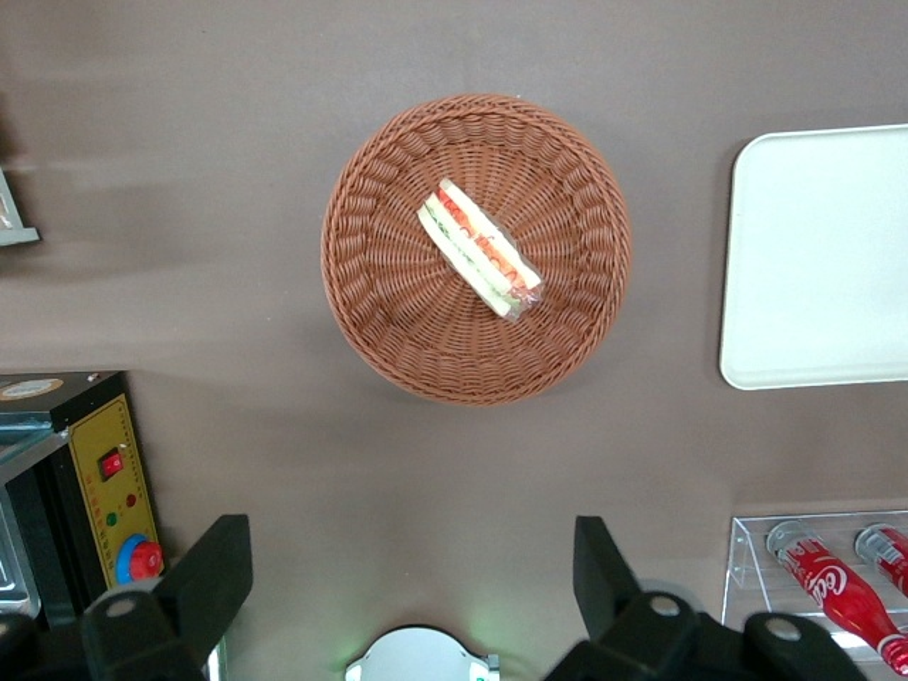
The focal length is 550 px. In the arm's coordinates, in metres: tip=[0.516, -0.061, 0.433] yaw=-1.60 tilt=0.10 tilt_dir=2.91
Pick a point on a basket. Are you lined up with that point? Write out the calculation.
Basket: at (407, 312)
Where the gripper would land: (451, 293)
Gap right in the picture ≈ -0.045 m
Gap up in the picture ≈ -0.020 m
Picture right, in the arm's axes = (cos(yaw), sin(yaw)) = (cos(-1.60), sin(-1.60)) = (-0.029, -1.000)
Picture up, in the arm's axes = (-sin(yaw), cos(yaw)) = (1.000, -0.029)
Move = gap right × picture right + gap up × picture up = -0.045 × (-0.029, -1.000) + (-0.020) × (1.000, -0.029) = (-0.019, 0.046) m
Target = tip + move = (0.516, -0.061) + (-0.019, 0.046) = (0.497, -0.015) m
Length of the move = √((-0.019)² + 0.046²) = 0.050 m
Lined up (within 0.02 m)? 0.050 ≥ 0.02, so no
